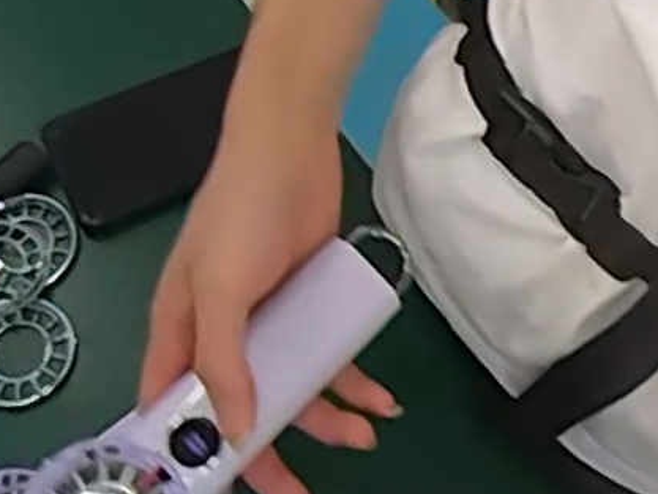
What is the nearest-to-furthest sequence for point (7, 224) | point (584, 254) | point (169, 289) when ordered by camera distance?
1. point (584, 254)
2. point (169, 289)
3. point (7, 224)

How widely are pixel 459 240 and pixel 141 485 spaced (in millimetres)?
155

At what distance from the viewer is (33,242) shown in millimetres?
589

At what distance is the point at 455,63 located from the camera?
42.2 centimetres

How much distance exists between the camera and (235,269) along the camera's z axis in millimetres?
402

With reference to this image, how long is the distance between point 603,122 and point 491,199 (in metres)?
0.08

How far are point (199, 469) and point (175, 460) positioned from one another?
0.01 meters

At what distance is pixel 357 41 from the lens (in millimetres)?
433

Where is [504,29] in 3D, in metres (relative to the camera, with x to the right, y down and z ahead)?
(0.066, -0.082, 0.382)

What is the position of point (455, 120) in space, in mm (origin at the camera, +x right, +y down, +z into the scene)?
(50, -50, 407)

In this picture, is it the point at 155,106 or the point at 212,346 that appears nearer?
the point at 212,346

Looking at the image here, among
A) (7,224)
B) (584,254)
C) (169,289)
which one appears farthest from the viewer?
(7,224)

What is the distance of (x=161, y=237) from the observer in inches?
23.81

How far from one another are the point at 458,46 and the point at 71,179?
268mm

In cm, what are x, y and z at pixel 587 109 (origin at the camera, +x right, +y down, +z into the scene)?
(8.6, -4.5, 33.8)

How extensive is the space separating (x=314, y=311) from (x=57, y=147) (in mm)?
244

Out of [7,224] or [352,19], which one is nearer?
[352,19]

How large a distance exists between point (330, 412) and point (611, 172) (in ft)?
0.51

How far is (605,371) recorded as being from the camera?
14.51 inches

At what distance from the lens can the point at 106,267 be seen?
1.942 ft

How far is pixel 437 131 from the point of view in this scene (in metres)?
0.41

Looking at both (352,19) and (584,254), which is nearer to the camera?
(584,254)

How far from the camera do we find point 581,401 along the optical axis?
391 mm
